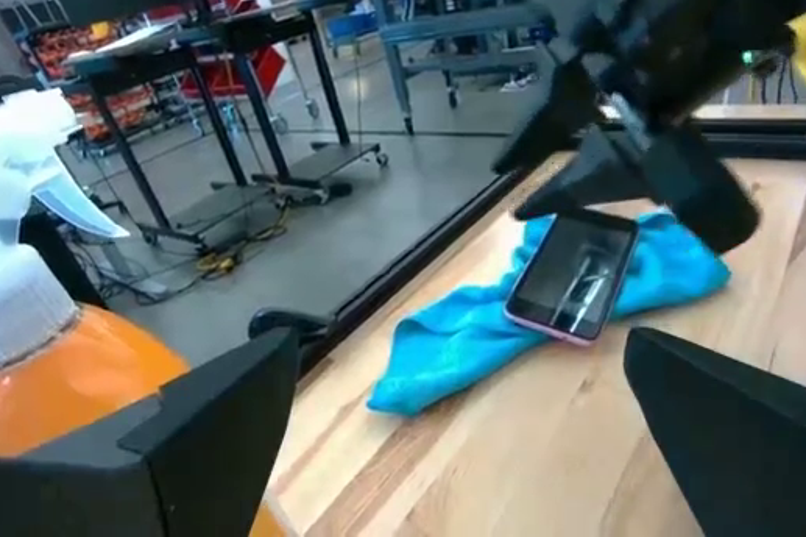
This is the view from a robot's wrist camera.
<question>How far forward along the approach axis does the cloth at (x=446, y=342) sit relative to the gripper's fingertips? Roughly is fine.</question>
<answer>The approach-axis offset between the TCP and the cloth at (x=446, y=342) is 10in.</answer>
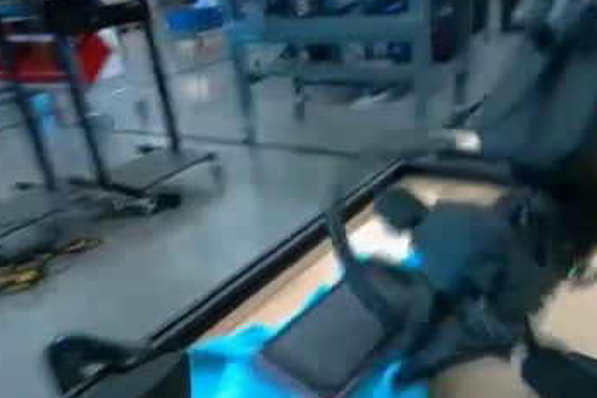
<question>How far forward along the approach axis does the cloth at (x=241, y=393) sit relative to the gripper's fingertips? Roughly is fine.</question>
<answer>The approach-axis offset between the TCP and the cloth at (x=241, y=393) is 9in.</answer>
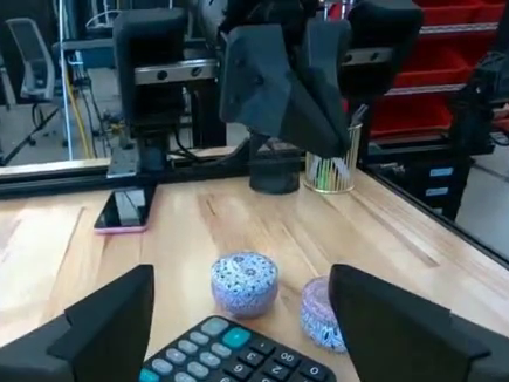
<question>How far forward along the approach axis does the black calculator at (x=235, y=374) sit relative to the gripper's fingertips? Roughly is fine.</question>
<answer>The approach-axis offset between the TCP and the black calculator at (x=235, y=374) is 5in.</answer>
